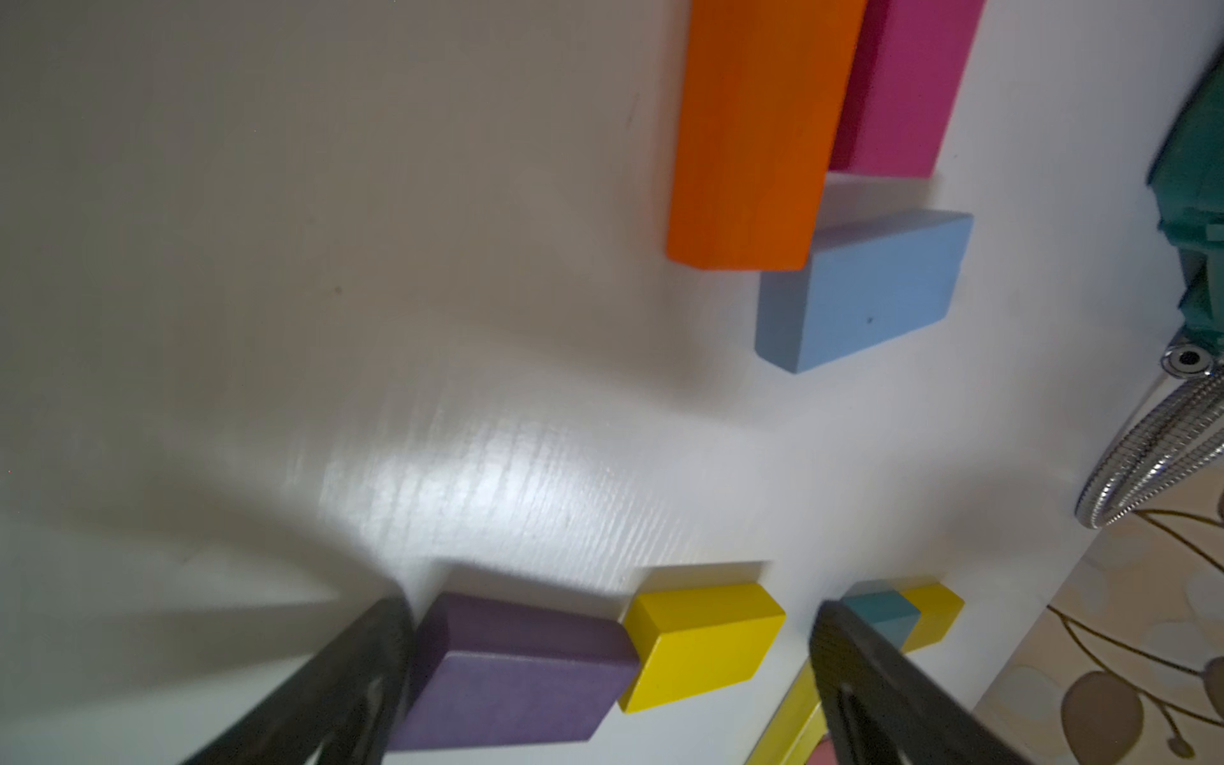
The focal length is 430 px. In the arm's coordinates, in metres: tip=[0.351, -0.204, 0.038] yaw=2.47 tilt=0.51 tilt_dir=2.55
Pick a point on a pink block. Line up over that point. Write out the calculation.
Pink block: at (915, 41)
Going straight down, the gripper lands at: (572, 556)
Offset right in the picture ≈ 0.071 m
Offset up in the picture ≈ 0.109 m
Picture right, in the arm's axes = (cos(yaw), sin(yaw)) = (cos(2.47), sin(2.47)) = (-0.783, 0.622)
Picture up, in the arm's axes = (-sin(yaw), cos(yaw)) = (-0.622, -0.783)
Move = offset right × picture right + offset up × picture up = 0.071 × (-0.783, 0.622) + 0.109 × (-0.622, -0.783) = (-0.123, -0.041) m
Target = tip + move = (0.351, -0.204) + (-0.123, -0.041) = (0.228, -0.245) m
Distance to move = √((-0.123)² + (-0.041)²) = 0.130 m
Already lined up (within 0.02 m)? 0.130 ≥ 0.02, so no
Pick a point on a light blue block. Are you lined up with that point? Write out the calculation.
Light blue block: at (873, 285)
Going straight down, the gripper lands at: (572, 556)
Offset right in the picture ≈ 0.077 m
Offset up in the picture ≈ 0.062 m
Picture right, in the arm's axes = (cos(yaw), sin(yaw)) = (cos(2.47), sin(2.47)) = (-0.783, 0.622)
Picture up, in the arm's axes = (-sin(yaw), cos(yaw)) = (-0.622, -0.783)
Move = offset right × picture right + offset up × picture up = 0.077 × (-0.783, 0.622) + 0.062 × (-0.622, -0.783) = (-0.099, -0.001) m
Target = tip + move = (0.351, -0.204) + (-0.099, -0.001) = (0.252, -0.205) m
Distance to move = √((-0.099)² + (-0.001)²) = 0.099 m
Lined up (within 0.02 m)? 0.099 ≥ 0.02, so no
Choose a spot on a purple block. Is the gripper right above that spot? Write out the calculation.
Purple block: at (520, 673)
Going straight down, the gripper lands at: (572, 556)
Offset right in the picture ≈ -0.019 m
Offset up in the picture ≈ -0.014 m
Picture right, in the arm's axes = (cos(yaw), sin(yaw)) = (cos(2.47), sin(2.47)) = (-0.783, 0.622)
Picture up, in the arm's axes = (-sin(yaw), cos(yaw)) = (-0.622, -0.783)
Move = offset right × picture right + offset up × picture up = -0.019 × (-0.783, 0.622) + (-0.014) × (-0.622, -0.783) = (0.024, -0.001) m
Target = tip + move = (0.351, -0.204) + (0.024, -0.001) = (0.375, -0.205) m
Distance to move = √(0.024² + (-0.001)²) = 0.024 m
Lined up (within 0.02 m)? 0.024 ≥ 0.02, so no
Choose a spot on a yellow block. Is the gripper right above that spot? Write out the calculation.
Yellow block: at (703, 633)
Going straight down, the gripper lands at: (572, 556)
Offset right in the picture ≈ 0.035 m
Offset up in the picture ≈ -0.031 m
Picture right, in the arm's axes = (cos(yaw), sin(yaw)) = (cos(2.47), sin(2.47)) = (-0.783, 0.622)
Picture up, in the arm's axes = (-sin(yaw), cos(yaw)) = (-0.622, -0.783)
Move = offset right × picture right + offset up × picture up = 0.035 × (-0.783, 0.622) + (-0.031) × (-0.622, -0.783) = (-0.008, 0.046) m
Target = tip + move = (0.351, -0.204) + (-0.008, 0.046) = (0.343, -0.158) m
Distance to move = √((-0.008)² + 0.046²) = 0.047 m
Lined up (within 0.02 m)? 0.047 ≥ 0.02, so no
